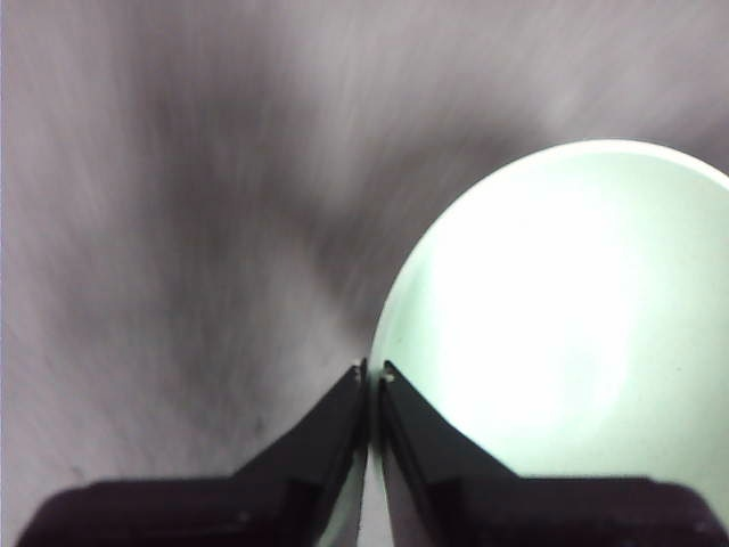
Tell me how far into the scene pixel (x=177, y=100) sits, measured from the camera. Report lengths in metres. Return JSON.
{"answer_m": 0.233}
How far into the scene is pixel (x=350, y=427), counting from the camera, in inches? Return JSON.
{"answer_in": 3.8}
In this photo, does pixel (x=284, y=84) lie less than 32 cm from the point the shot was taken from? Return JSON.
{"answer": true}
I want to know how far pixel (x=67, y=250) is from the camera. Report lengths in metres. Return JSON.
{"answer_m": 0.217}
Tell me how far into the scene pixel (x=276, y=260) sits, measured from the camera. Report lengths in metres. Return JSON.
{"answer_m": 0.233}
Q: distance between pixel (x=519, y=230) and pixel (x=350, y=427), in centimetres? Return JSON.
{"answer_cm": 8.6}
